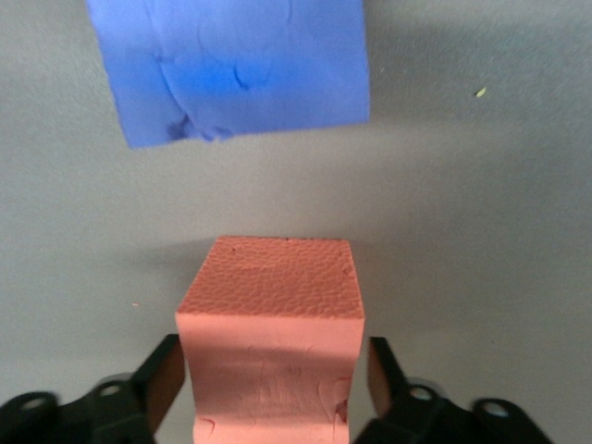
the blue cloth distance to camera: 8.1 cm.
